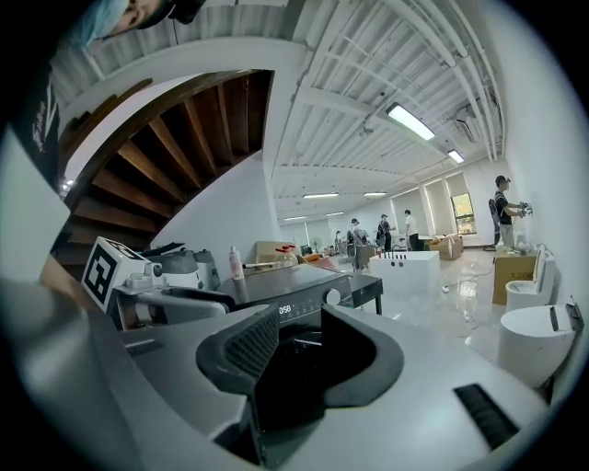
How far off is the spot at pixel (172, 279) from the dial @ (332, 297)? Give it in centimetres. Tell me briefly.
About 71.3 centimeters.
What distance is there between the spot at pixel (324, 284) and the spot at pixel (234, 174)? Give it in centimetres. Tell me briefly.
I get 194.8 centimeters.
Camera-to-dial @ (332, 297) range? Give it in centimetres. Tell me briefly.
The camera is 49.3 centimeters from the dial @ (332, 297).
the depth at the spot at pixel (204, 125)? Give it in centimetres. Tell me briefly.
It's about 97.7 centimeters away.
The spot at pixel (204, 125) to the spot at pixel (375, 154), how far? Give it in centimetres. Tell me briefly.
About 317.1 centimeters, straight-line.
